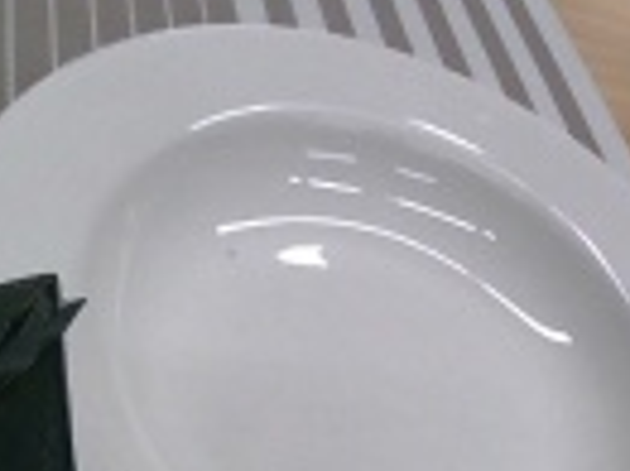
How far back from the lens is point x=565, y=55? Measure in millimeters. ~425 mm
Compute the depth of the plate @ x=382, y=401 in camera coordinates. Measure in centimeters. ~26.8 cm
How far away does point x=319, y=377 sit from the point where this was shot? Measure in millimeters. ~265 mm
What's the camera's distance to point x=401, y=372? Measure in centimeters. ~27.6 cm
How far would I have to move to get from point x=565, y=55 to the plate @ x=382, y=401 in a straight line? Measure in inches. ~8.4 in
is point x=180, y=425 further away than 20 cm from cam Yes
